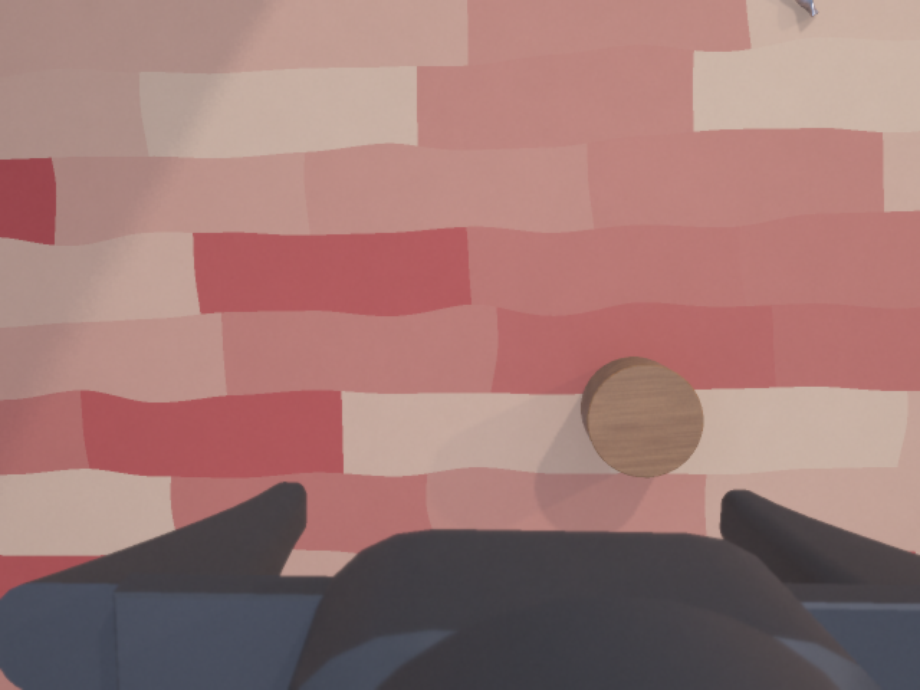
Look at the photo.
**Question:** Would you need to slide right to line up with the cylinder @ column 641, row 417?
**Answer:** Yes.

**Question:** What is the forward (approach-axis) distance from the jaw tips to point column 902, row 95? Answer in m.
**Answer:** About 0.106 m, forward only.

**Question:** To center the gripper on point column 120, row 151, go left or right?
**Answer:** From what I can see, left.

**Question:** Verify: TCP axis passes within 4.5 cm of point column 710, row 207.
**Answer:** No.

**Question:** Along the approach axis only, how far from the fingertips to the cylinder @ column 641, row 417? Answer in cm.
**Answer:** Estimated 8.2 cm.

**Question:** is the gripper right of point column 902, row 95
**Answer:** No.

